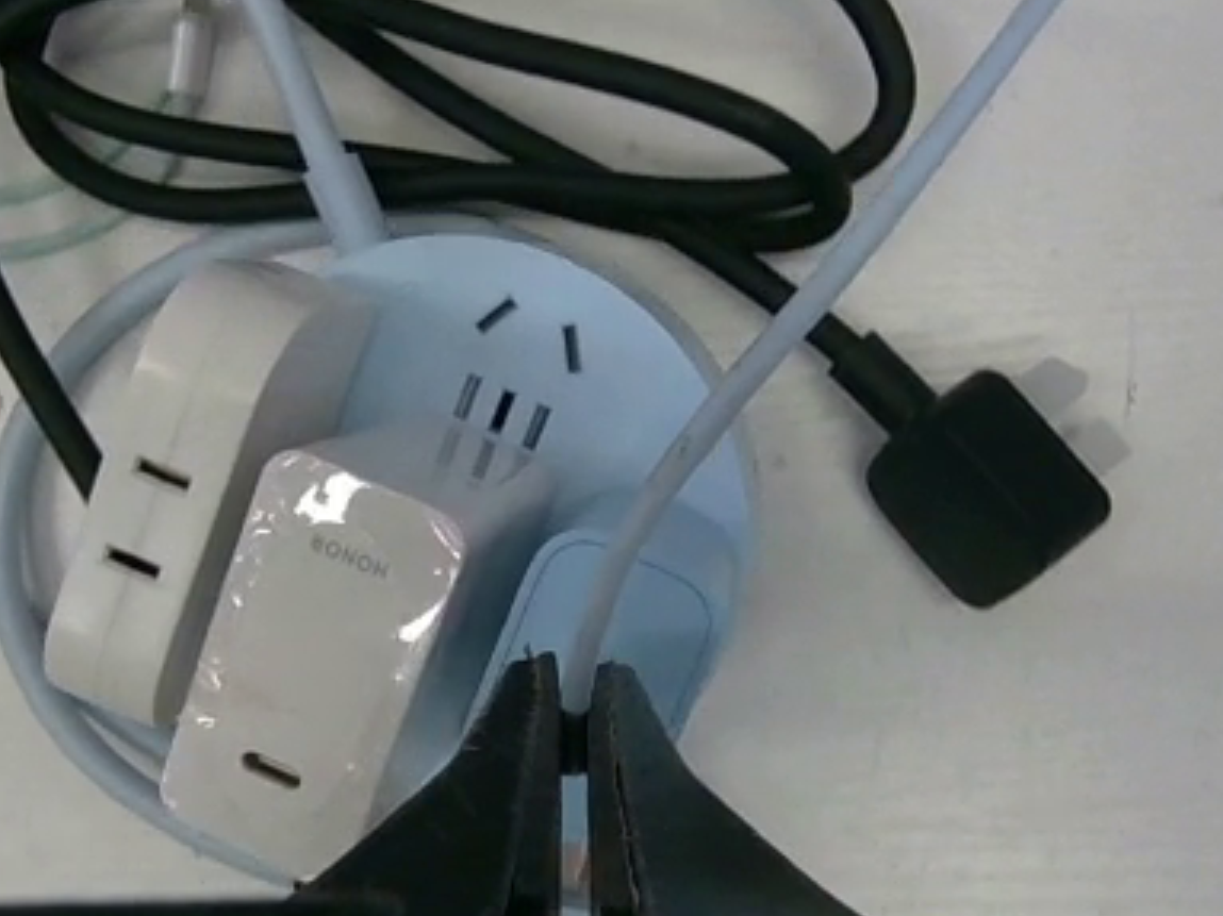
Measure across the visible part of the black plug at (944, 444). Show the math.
Real size ≈ 5.2 cm
Opposite edges: (860, 348), (1049, 564)
Size in the image = √((1049 − 860)² + (564 − 348)²) = 287 px
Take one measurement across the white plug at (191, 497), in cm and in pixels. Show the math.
Real size ≈ 6.5 cm
Opposite edges: (101, 707), (289, 270)
Size in the image = √((289 − 101)² + (707 − 270)²) = 476 px
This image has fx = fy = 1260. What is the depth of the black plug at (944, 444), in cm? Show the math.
Distance from the camera = focal length × real size ÷ size in the image = 1260 × 5.2 ÷ 287 = 22.8 cm
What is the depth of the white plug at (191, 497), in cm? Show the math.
Distance from the camera = focal length × real size ÷ size in the image = 1260 × 6.5 ÷ 476 = 17.2 cm
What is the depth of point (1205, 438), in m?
0.24
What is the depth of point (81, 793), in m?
0.25
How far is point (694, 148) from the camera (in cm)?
23.8
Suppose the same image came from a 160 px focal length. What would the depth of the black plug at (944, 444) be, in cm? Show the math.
Distance from the camera = focal length × real size ÷ size in the image = 160 × 5.2 ÷ 287 = 2.9 cm
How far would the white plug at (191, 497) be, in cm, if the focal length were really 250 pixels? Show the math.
Distance from the camera = focal length × real size ÷ size in the image = 250 × 6.5 ÷ 476 = 3.4 cm
